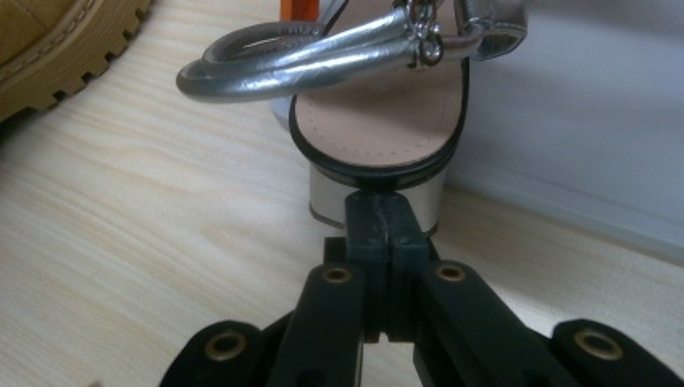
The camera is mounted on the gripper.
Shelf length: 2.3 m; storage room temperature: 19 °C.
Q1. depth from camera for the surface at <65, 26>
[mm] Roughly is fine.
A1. 200 mm

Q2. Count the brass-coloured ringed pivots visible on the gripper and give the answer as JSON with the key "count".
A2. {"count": 4}

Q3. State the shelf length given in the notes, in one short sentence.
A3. The shelf is 2.3 m long.

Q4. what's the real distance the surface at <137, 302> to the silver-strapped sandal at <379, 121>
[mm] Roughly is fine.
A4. 147 mm

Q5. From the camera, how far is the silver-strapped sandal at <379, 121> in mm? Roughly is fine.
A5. 96 mm

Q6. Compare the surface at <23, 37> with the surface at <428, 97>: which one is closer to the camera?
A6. the surface at <428, 97>

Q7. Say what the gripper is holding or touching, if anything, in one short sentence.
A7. The gripper's closed jaws are at the heel end of a sandal, apparently touching or nearly touching it.

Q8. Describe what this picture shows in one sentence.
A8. A black robotic gripper reaches toward the heel of a sandal with shiny silver straps on a pale wood-grain surface, with part of a tan shoe with a ridged sole at the upper left.

